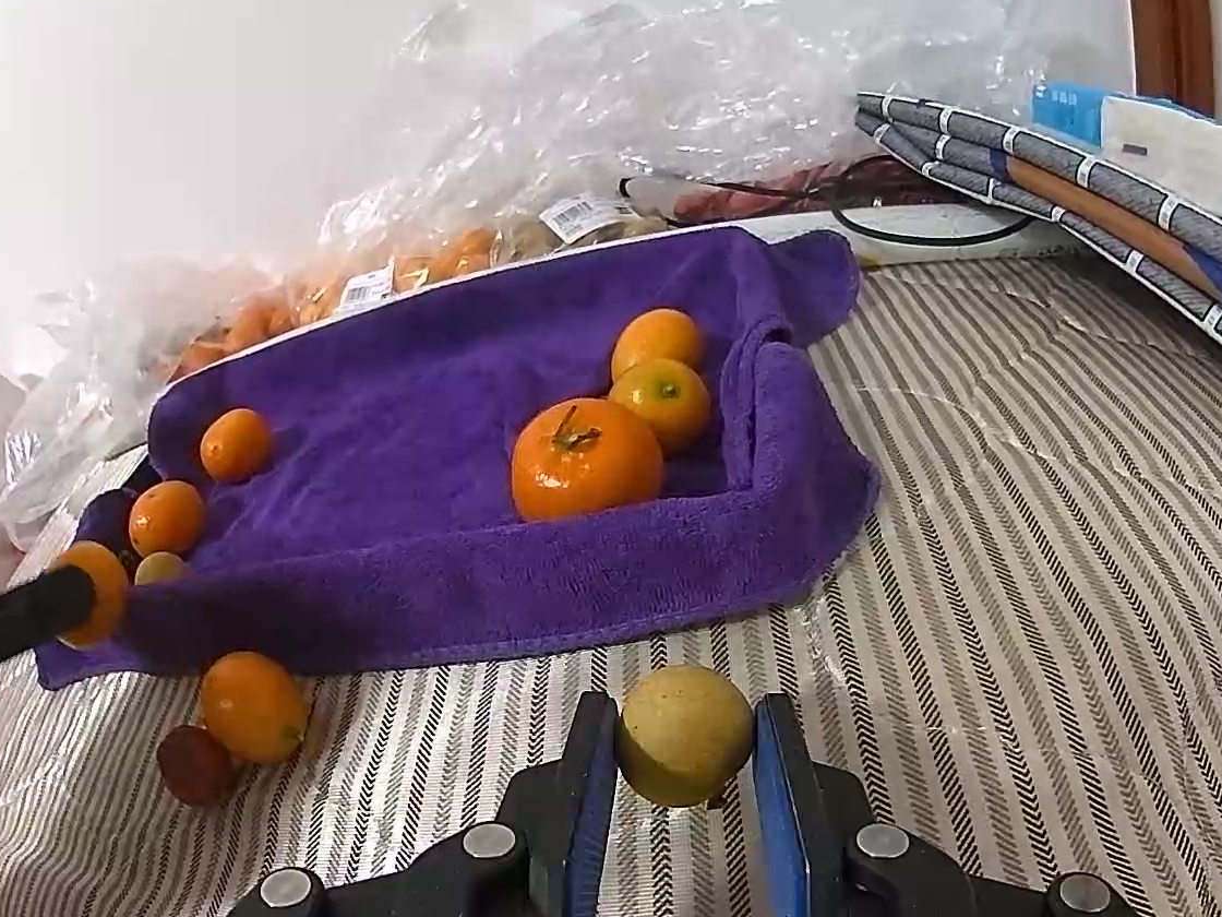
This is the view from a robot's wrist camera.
To bring the purple towel at <402, 382> to the horizontal middle of the image, push it to the right.
To reach the purple towel at <402, 382>, the yellow-green fruit at <686, 717> would have to move horizontally in the image, toward the left.
the depth move for the large orange fruit at <584, 456> to reach the yellow-green fruit at <686, 717>, relative to the camera, is closer
the depth move for the large orange fruit at <584, 456> to reach the purple towel at <402, 382>, relative to the camera, is farther
Toward the purple towel at <402, 382>, the yellow-green fruit at <686, 717> must move in the image in this vertical direction: up.
In image terms, the vertical direction the yellow-green fruit at <686, 717> must move to reach the large orange fruit at <584, 456> is up.
